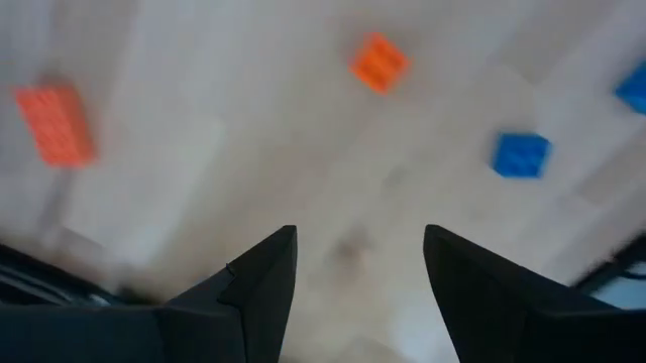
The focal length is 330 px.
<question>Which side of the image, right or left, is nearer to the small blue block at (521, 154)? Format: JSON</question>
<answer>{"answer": "right"}</answer>
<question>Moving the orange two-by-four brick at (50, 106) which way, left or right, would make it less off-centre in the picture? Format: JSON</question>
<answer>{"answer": "right"}</answer>
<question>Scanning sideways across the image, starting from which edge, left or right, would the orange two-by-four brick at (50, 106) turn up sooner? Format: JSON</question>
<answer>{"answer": "left"}</answer>
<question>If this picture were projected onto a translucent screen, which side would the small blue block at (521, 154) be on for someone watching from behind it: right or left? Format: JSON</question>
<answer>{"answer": "left"}</answer>
